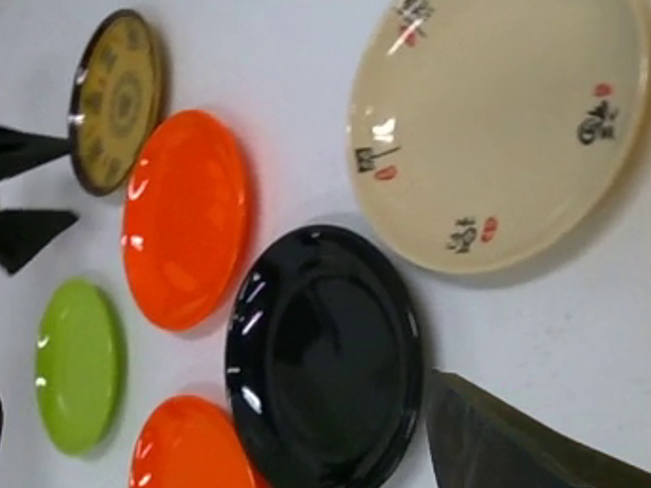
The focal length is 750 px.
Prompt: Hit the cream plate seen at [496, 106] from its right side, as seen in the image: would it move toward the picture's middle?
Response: yes

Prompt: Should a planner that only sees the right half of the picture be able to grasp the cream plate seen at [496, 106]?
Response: yes

